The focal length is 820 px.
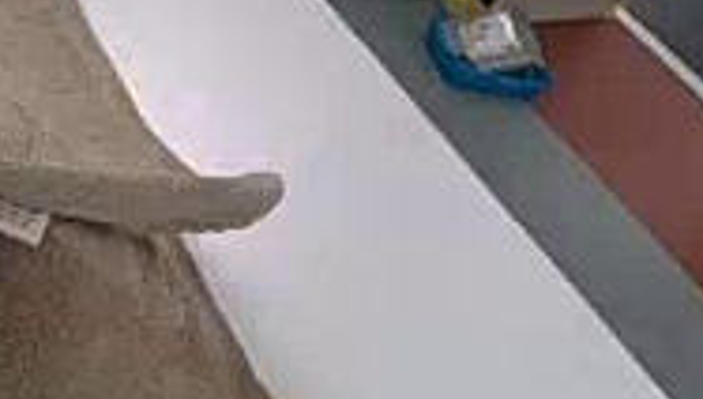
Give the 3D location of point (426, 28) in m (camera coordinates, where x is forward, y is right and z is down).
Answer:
(2.275, 0.200, -0.473)

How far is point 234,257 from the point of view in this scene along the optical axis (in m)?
0.325

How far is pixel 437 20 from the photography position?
217.8 cm

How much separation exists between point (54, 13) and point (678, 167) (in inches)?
89.14

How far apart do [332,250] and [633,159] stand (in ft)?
6.832

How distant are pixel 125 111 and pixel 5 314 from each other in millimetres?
110

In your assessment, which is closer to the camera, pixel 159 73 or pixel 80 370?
pixel 80 370

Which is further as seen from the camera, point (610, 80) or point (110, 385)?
point (610, 80)

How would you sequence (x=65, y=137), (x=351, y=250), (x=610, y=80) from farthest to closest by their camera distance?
(x=610, y=80) > (x=351, y=250) > (x=65, y=137)

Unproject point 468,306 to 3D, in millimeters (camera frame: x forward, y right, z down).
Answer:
(370, 48, 46)

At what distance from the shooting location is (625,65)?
2.695 meters

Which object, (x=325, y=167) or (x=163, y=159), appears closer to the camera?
(x=163, y=159)

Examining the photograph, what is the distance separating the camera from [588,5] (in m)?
2.737

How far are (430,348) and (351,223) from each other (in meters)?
0.064

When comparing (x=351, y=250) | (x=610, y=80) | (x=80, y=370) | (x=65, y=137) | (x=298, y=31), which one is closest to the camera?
(x=80, y=370)

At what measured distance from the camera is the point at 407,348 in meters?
0.338

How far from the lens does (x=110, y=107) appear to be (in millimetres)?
330

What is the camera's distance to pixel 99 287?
27.3 centimetres

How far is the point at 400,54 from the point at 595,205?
0.592 m

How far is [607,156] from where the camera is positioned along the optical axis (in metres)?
2.242

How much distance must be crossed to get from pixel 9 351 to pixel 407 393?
5.88 inches

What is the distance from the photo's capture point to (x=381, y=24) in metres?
2.177

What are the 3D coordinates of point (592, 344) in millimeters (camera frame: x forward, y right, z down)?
(391, 105, 64)
